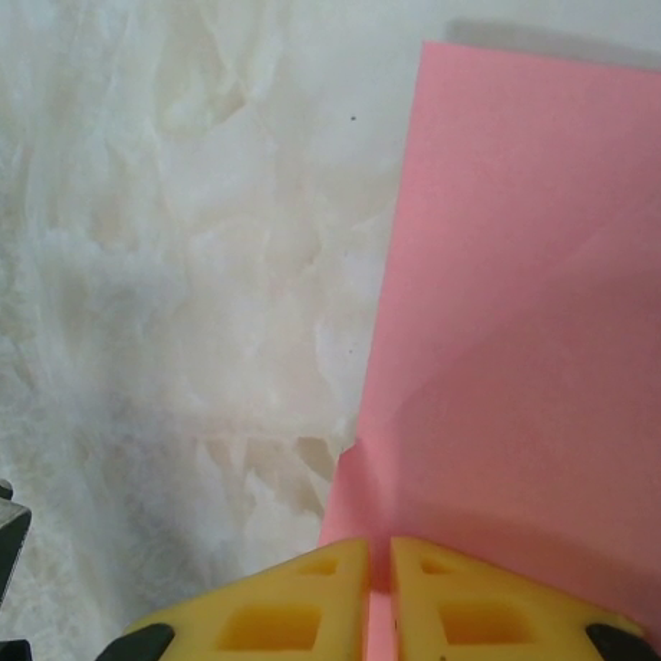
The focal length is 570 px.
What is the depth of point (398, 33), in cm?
8.0
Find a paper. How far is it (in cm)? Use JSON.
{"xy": [598, 413], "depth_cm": 6.5}
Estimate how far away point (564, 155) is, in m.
0.066
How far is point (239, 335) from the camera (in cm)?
11.8
